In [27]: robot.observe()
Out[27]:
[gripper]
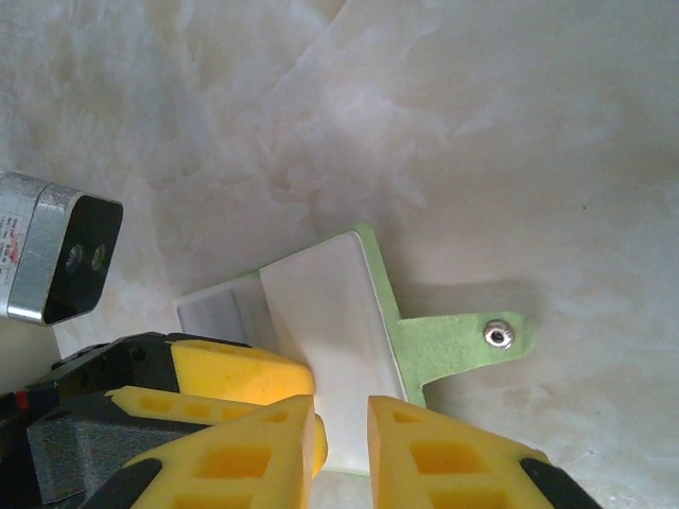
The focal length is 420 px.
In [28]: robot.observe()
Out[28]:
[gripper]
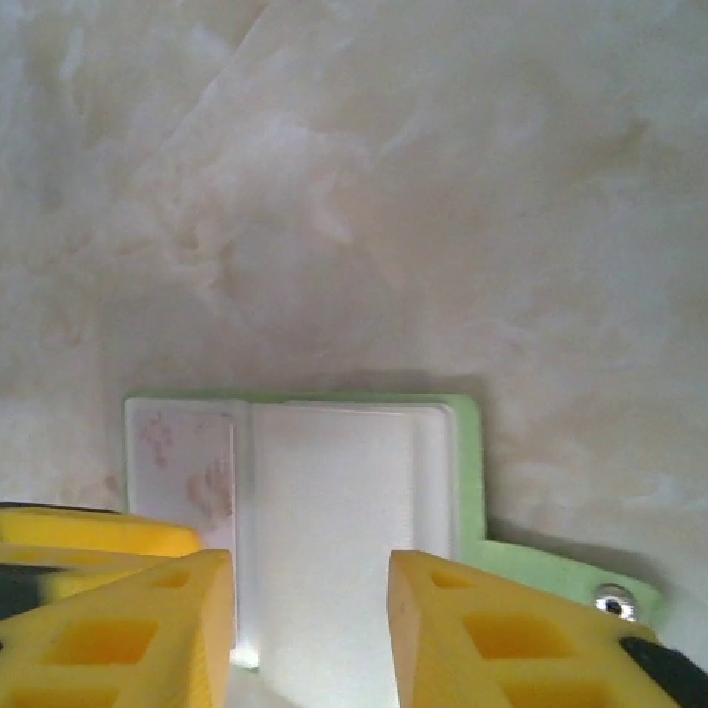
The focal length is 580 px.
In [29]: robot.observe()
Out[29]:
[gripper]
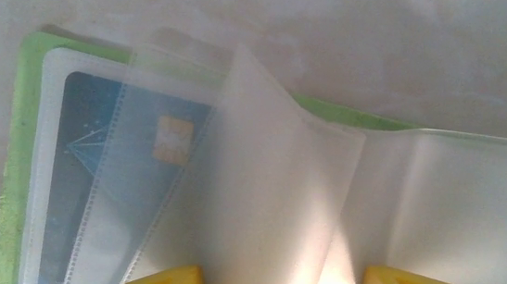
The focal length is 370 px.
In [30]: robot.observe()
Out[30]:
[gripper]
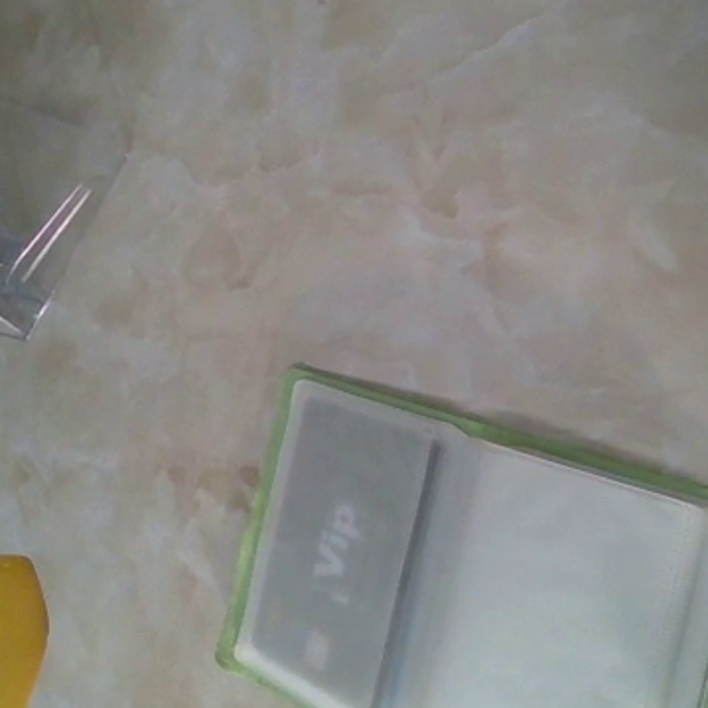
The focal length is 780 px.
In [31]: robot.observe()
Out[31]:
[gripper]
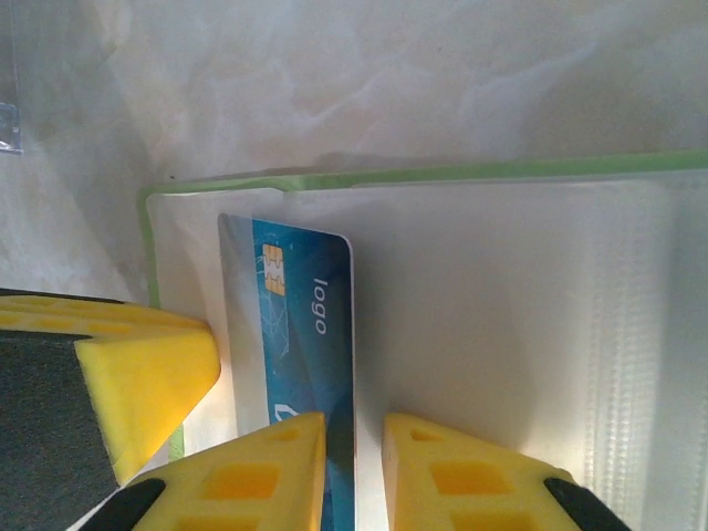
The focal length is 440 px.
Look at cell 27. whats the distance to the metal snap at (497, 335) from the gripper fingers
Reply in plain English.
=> I estimate 76 mm.
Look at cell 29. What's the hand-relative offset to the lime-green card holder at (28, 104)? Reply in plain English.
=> Go 64 mm to the left, 42 mm up and 17 mm forward.
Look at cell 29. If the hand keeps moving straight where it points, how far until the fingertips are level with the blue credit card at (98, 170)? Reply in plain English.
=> Roughly 10 mm.
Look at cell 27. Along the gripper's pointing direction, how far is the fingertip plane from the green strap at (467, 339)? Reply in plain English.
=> Looks like 52 mm.
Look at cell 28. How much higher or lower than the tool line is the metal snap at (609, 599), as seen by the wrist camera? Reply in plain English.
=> Nudge it 47 mm down.
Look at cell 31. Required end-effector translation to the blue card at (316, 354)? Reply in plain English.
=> 9 mm to the left, 9 mm up and 16 mm forward, gripper frame.
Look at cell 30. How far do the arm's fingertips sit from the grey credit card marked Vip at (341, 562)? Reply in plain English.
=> It's 155 mm.
